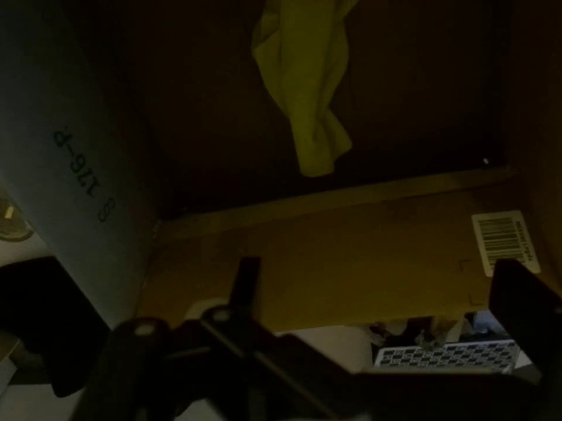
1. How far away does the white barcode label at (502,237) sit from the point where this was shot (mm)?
424 mm
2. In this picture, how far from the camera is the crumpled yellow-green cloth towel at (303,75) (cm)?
47.7 cm
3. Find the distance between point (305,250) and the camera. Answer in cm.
48.0 cm
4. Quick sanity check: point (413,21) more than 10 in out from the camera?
Yep
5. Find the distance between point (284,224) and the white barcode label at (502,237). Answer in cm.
23.5 cm
